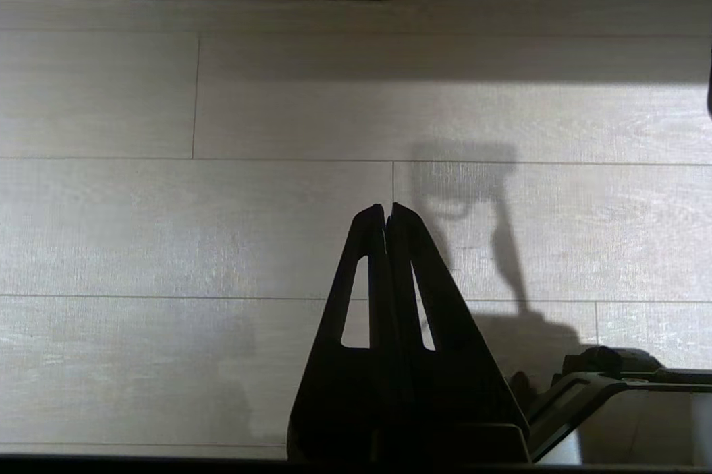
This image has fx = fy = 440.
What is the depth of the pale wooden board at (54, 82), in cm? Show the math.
Actual size ~ 18.8 cm
Opposite edges: (54, 156), (55, 32)
Apparent size = sqrt((55 - 54)**2 + (156 - 32)**2) = 124 px
Depth = focal length * actual size / apparent size = 440 * 18.8 / 124 = 66.7 cm
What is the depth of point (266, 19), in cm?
64.7
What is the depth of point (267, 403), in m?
0.591
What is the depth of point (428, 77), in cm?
63.6
